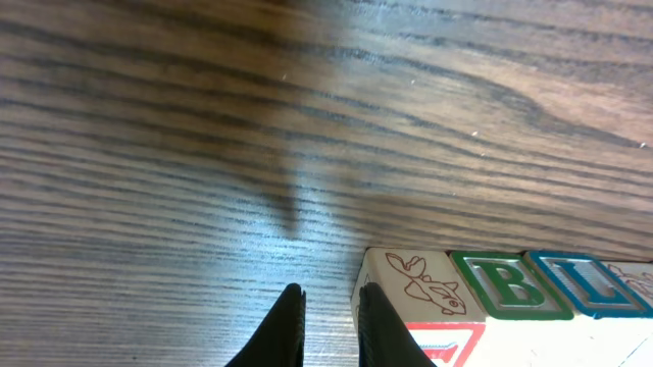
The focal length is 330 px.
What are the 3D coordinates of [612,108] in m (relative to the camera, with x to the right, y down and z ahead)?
(0.084, -0.022, 0.097)

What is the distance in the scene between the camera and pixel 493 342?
9.8 cm

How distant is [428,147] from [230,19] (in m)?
0.062

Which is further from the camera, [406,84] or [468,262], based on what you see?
[468,262]

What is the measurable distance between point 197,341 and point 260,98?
0.326 feet

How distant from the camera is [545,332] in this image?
3.92 inches

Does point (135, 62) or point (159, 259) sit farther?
point (159, 259)

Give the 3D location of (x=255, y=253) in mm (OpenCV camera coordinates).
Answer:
(-24, 23, 109)

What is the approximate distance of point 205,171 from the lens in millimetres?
93

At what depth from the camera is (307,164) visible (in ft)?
0.312

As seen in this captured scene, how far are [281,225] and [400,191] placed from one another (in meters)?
0.039

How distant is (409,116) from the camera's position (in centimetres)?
9.1

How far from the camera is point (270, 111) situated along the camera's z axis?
8.6cm

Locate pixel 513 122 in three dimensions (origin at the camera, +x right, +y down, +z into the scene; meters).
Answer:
(0.054, -0.018, 0.096)

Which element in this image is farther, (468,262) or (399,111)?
(468,262)

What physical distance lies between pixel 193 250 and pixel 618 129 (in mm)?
138

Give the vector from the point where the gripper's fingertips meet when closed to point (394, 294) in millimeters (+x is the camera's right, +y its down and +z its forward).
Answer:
(20, -2, 2)

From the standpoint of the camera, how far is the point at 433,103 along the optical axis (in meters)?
0.090

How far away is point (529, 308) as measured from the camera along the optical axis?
100 millimetres

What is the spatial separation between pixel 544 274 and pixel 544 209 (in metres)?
0.023

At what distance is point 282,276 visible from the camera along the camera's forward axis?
0.116m

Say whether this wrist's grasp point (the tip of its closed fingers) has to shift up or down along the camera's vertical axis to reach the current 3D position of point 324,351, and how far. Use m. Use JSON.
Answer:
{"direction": "down", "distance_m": 0.037}

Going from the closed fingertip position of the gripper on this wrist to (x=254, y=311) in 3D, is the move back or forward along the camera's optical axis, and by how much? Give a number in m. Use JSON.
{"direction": "forward", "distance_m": 0.028}

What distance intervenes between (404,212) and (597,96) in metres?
0.064

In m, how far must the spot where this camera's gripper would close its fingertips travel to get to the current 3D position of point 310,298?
0.029
